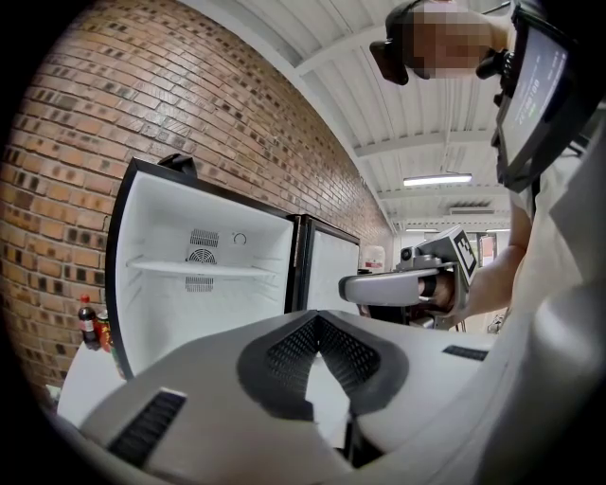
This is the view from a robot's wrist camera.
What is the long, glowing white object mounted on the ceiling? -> A light fixture
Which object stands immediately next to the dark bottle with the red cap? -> A red can
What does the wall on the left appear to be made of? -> The wall appears to be made of brick.
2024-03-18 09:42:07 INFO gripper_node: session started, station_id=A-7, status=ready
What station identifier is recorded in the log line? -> A-7
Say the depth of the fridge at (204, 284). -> Close to 37.8 centimetres.
